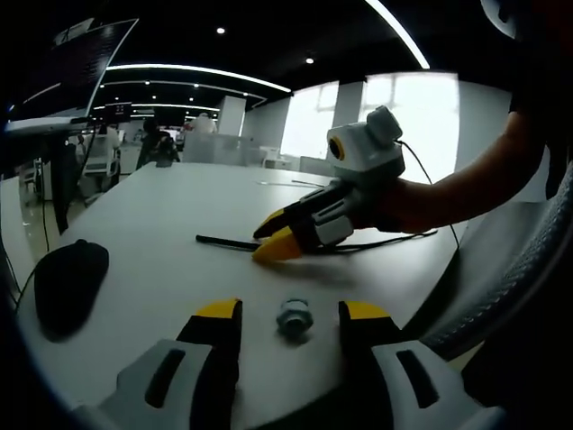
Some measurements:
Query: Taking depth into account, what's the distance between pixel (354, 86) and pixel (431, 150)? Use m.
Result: 1.908 meters.
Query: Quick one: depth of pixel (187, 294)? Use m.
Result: 0.126 meters.
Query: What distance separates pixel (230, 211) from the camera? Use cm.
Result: 33.0 centimeters.
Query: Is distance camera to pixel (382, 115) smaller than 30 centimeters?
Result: Yes.
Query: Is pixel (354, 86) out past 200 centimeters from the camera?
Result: Yes.
